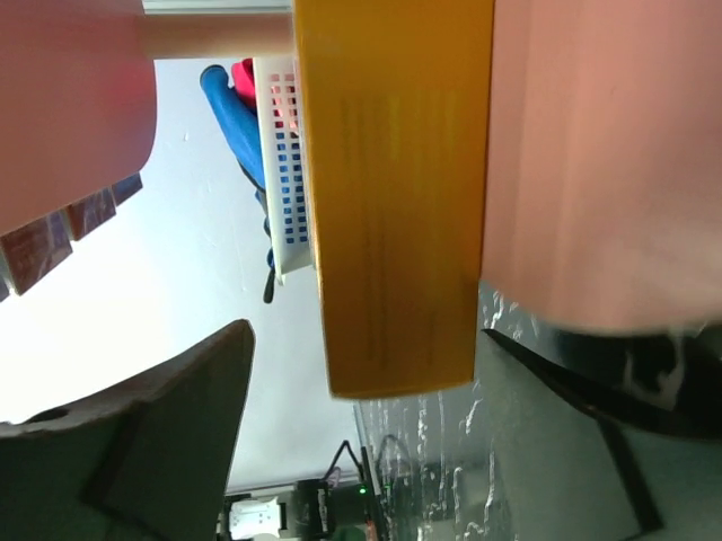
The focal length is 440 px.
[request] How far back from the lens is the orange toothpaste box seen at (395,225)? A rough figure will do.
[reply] roughly 10 centimeters
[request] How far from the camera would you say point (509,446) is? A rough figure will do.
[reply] roughly 11 centimeters
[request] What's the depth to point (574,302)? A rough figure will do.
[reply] roughly 7 centimeters
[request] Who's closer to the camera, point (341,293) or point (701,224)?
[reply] point (701,224)
